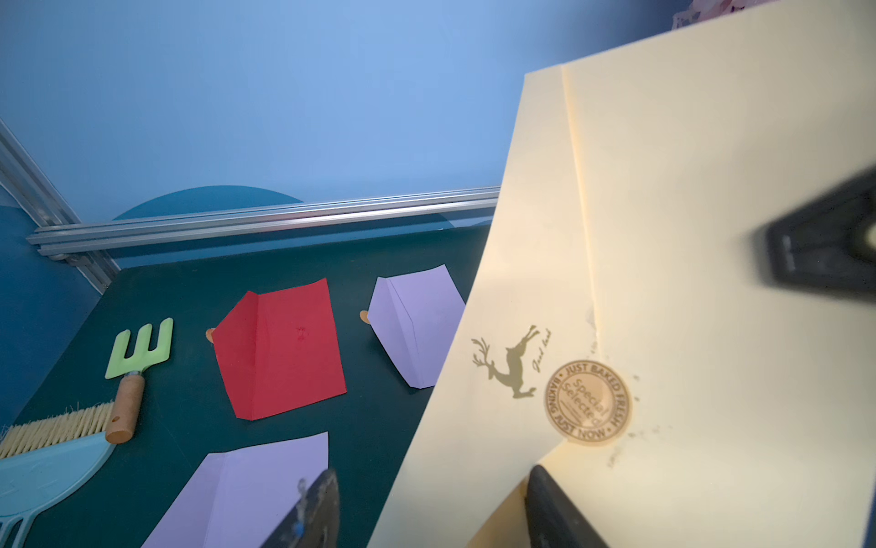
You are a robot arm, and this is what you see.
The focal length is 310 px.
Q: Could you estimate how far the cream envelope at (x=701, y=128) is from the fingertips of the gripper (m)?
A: Approx. 0.152 m.
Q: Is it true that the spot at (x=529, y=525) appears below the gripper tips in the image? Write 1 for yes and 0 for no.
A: 1.
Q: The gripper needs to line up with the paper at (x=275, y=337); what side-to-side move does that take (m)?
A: 0.221 m left.
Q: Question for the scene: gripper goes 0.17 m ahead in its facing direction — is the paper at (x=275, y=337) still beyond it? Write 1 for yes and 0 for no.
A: 1
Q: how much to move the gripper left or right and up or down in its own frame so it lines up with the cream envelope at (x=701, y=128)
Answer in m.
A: 0.102 m right and 0.090 m up.
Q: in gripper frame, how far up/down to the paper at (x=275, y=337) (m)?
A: 0.153 m down.
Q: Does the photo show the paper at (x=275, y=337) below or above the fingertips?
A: Above.
